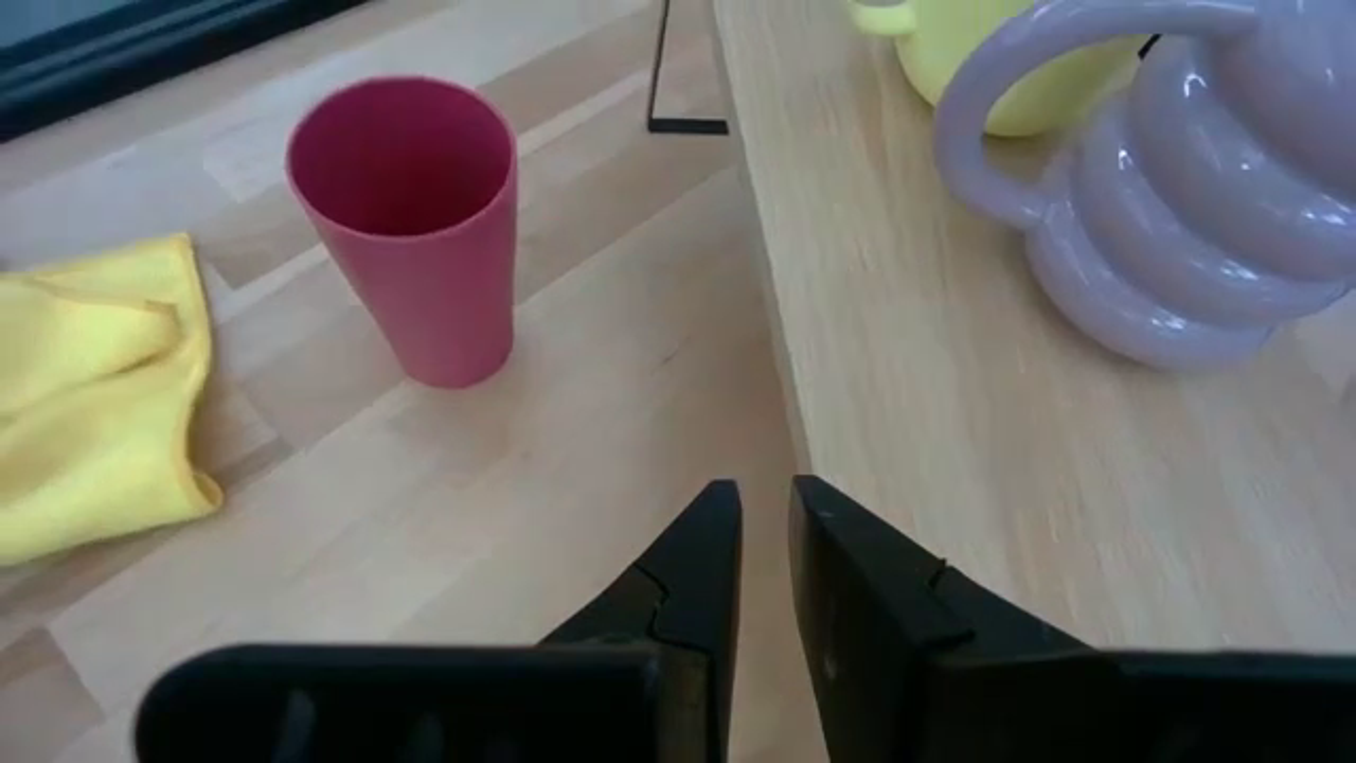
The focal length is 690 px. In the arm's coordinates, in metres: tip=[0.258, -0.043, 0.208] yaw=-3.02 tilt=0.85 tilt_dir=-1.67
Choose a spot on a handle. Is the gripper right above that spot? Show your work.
Handle: at (1001, 60)
Spot straight below the gripper: (588, 656)
Gap right in the image ≈ 0.072 m
Gap up in the image ≈ 0.122 m
Image right, in the arm's axes = (cos(yaw), sin(yaw)) = (cos(-3.02), sin(-3.02)) = (-0.993, -0.121)
Image up, in the arm's axes = (-sin(yaw), cos(yaw)) = (0.121, -0.993)
Move = gap right × image right + gap up × image up = 0.072 × (-0.993, -0.121) + 0.122 × (0.121, -0.993) = (-0.057, -0.130) m
New position = tip + move = (0.258, -0.043) + (-0.057, -0.130) = (0.201, -0.173) m
Length of the move = √((-0.057)² + (-0.130)²) = 0.142 m
Lined up (within 0.02 m)? 0.142 ≥ 0.02, so no
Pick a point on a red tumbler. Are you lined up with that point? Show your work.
Red tumbler: at (403, 151)
Spot straight below the gripper: (588, 656)
Gap right in the image ≈ -0.099 m
Gap up in the image ≈ 0.180 m
Image right, in the arm's axes = (cos(yaw), sin(yaw)) = (cos(-3.02), sin(-3.02)) = (-0.993, -0.121)
Image up, in the arm's axes = (-sin(yaw), cos(yaw)) = (0.121, -0.993)
Move = gap right × image right + gap up × image up = -0.099 × (-0.993, -0.121) + 0.180 × (0.121, -0.993) = (0.120, -0.167) m
New position = tip + move = (0.258, -0.043) + (0.120, -0.167) = (0.378, -0.210) m
Length of the move = √(0.120² + (-0.167)²) = 0.206 m
Lined up (within 0.02 m)? 0.206 ≥ 0.02, so no
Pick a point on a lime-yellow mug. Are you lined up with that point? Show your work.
Lime-yellow mug: at (939, 30)
Spot straight below the gripper: (588, 656)
Gap right in the image ≈ 0.088 m
Gap up in the image ≈ 0.186 m
Image right, in the arm's axes = (cos(yaw), sin(yaw)) = (cos(-3.02), sin(-3.02)) = (-0.993, -0.121)
Image up, in the arm's axes = (-sin(yaw), cos(yaw)) = (0.121, -0.993)
Move = gap right × image right + gap up × image up = 0.088 × (-0.993, -0.121) + 0.186 × (0.121, -0.993) = (-0.065, -0.195) m
New position = tip + move = (0.258, -0.043) + (-0.065, -0.195) = (0.193, -0.238) m
Length of the move = √((-0.065)² + (-0.195)²) = 0.206 m
Lined up (within 0.02 m)? 0.206 ≥ 0.02, so no
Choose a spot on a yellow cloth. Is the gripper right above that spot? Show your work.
Yellow cloth: at (106, 327)
Spot straight below the gripper: (588, 656)
Gap right in the image ≈ -0.233 m
Gap up in the image ≈ 0.136 m
Image right, in the arm's axes = (cos(yaw), sin(yaw)) = (cos(-3.02), sin(-3.02)) = (-0.993, -0.121)
Image up, in the arm's axes = (-sin(yaw), cos(yaw)) = (0.121, -0.993)
Move = gap right × image right + gap up × image up = -0.233 × (-0.993, -0.121) + 0.136 × (0.121, -0.993) = (0.248, -0.107) m
New position = tip + move = (0.258, -0.043) + (0.248, -0.107) = (0.506, -0.150) m
Length of the move = √(0.248² + (-0.107)²) = 0.270 m
Lined up (within 0.02 m)? 0.270 ≥ 0.02, so no
